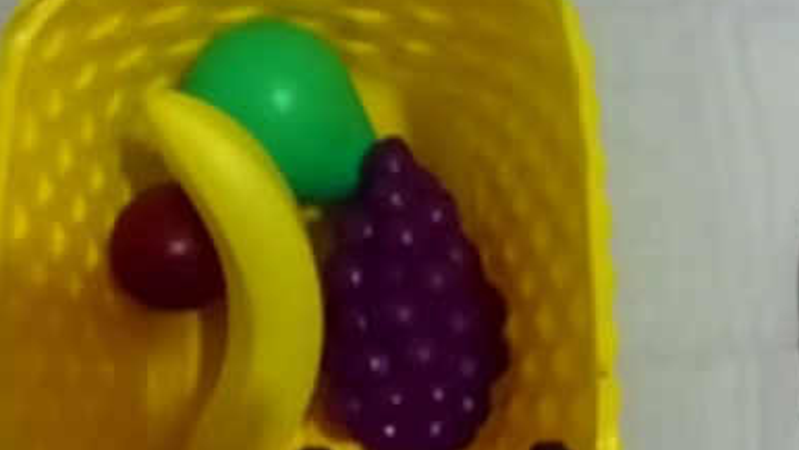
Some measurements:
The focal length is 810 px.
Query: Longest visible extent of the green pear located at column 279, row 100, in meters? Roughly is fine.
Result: around 0.07 meters
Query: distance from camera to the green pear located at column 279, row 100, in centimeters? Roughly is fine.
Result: around 27 centimeters
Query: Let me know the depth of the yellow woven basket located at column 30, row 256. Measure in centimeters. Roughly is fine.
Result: around 24 centimeters
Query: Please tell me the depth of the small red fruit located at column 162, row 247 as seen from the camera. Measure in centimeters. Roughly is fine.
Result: around 27 centimeters
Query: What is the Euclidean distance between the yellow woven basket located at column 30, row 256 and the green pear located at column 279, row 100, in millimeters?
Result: around 98 millimeters
